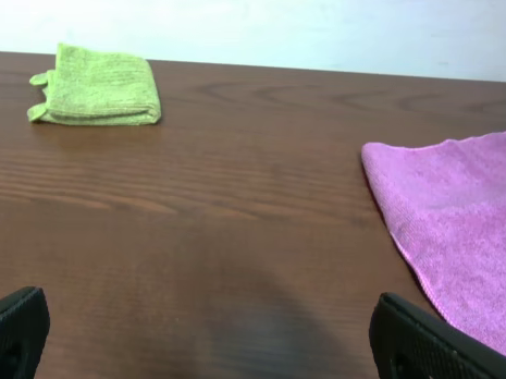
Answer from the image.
Question: Sweeping your eyes across from the left edge, would the mauve cloth at 461,190 be seen after or before the midpoint?
Answer: after

Question: Which thirds line could the green cloth at 99,86 reach without crossing the centre of the frame: right or left?
Answer: left

